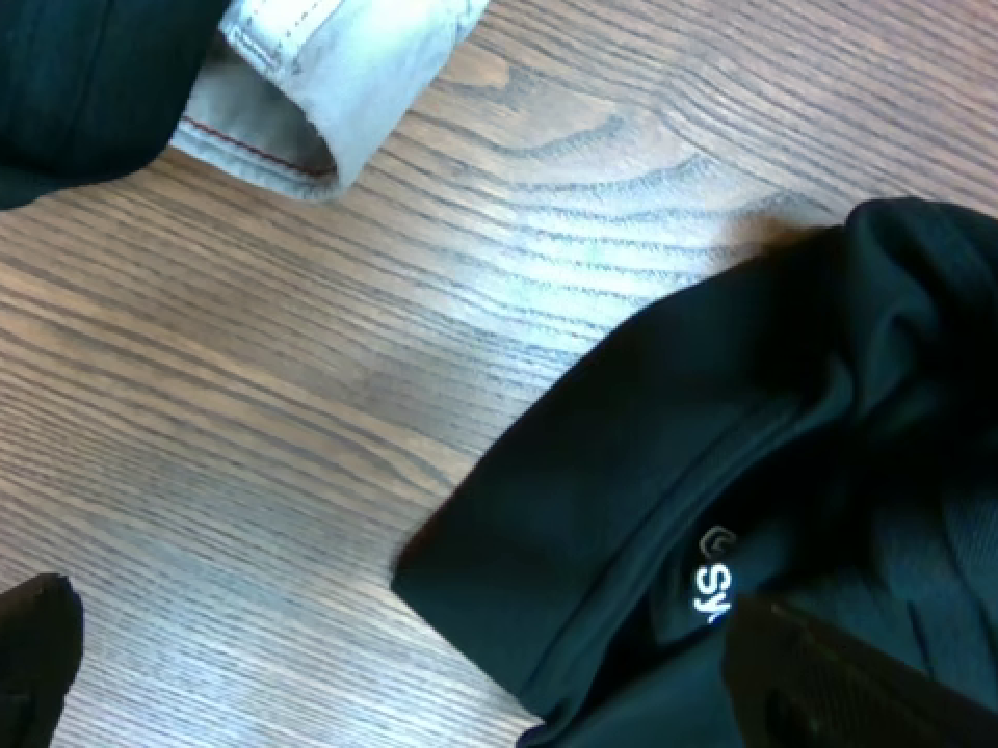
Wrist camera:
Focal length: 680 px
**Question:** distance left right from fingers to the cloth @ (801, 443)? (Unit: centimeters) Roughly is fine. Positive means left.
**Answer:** -12

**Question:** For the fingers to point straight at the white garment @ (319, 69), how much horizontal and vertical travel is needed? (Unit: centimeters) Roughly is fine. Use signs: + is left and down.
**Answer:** [1, -7]

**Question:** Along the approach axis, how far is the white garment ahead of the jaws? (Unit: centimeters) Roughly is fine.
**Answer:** 6

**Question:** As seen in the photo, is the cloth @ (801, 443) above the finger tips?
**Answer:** yes

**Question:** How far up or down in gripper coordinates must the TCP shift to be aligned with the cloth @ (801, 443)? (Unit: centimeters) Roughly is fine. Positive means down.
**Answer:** 3

